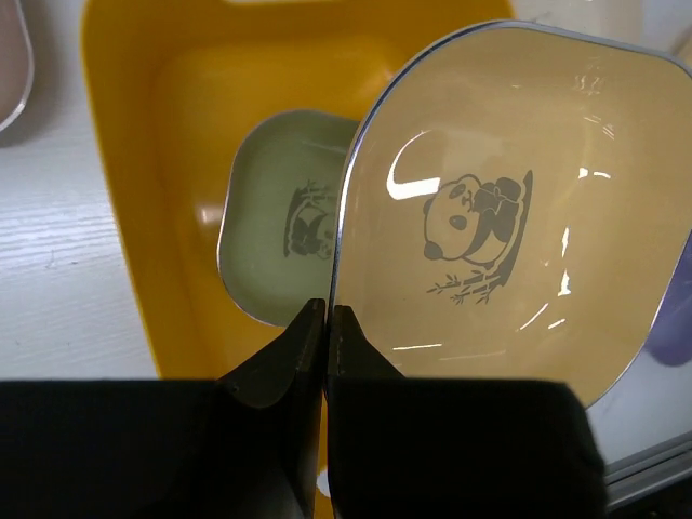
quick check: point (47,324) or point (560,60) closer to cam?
point (560,60)
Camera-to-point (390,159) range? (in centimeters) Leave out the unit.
14.8
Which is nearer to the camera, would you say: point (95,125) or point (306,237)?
point (95,125)
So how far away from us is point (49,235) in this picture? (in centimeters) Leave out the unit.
27.2
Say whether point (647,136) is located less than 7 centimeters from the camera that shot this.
No.
